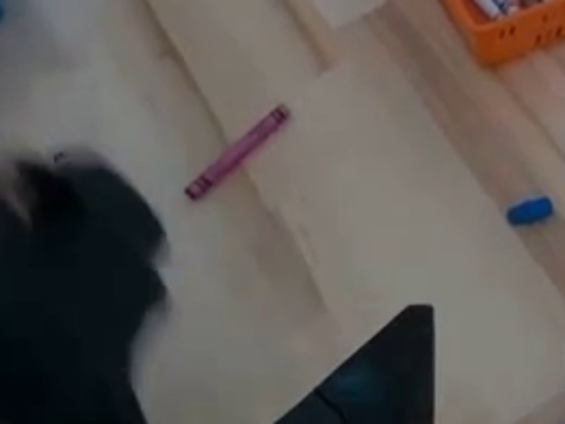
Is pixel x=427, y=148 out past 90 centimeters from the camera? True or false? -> false
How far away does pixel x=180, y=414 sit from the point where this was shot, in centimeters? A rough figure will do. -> Pixel x=180, y=414 sits about 38 centimeters away.
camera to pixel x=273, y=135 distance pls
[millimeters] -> The depth is 442 millimeters.
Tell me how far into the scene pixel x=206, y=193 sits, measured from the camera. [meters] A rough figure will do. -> 0.44 meters.
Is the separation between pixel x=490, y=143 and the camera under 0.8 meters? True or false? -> true
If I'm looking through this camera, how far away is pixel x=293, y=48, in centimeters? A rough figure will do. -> I'd estimate 47 centimeters.
